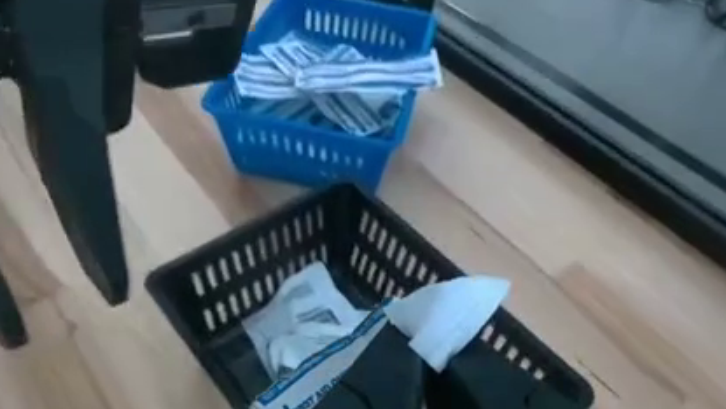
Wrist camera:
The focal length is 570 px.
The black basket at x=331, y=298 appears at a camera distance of 281 millimeters.
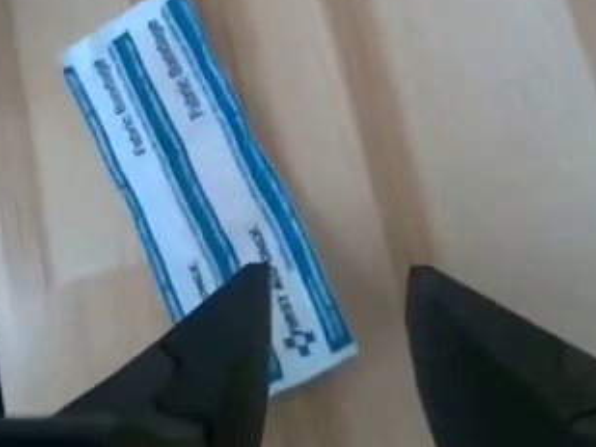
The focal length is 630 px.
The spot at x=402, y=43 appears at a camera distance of 120 millimeters.
